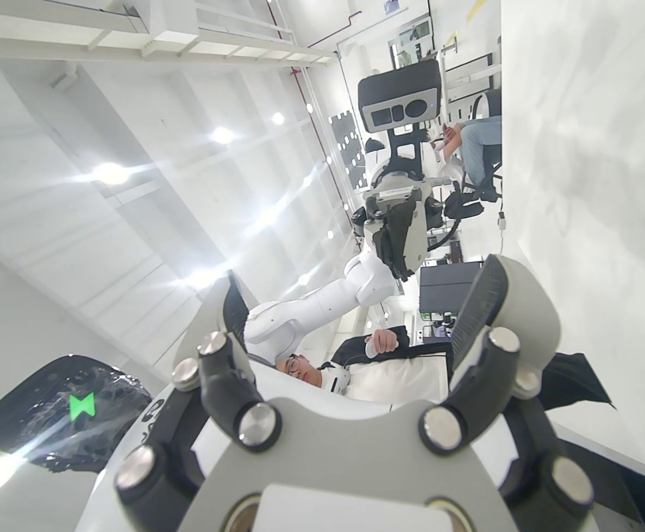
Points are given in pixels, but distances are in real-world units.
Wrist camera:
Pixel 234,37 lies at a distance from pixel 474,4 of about three hundred ninety-nine centimetres.
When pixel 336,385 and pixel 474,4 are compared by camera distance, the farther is pixel 474,4.
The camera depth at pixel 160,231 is four hundred thirty-one centimetres.
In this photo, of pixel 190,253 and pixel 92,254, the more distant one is pixel 190,253.
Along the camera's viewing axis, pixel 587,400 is sixty-three centimetres out.
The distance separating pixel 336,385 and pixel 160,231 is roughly four hundred thirty-nine centimetres.
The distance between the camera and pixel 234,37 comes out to four hundred forty-three centimetres.
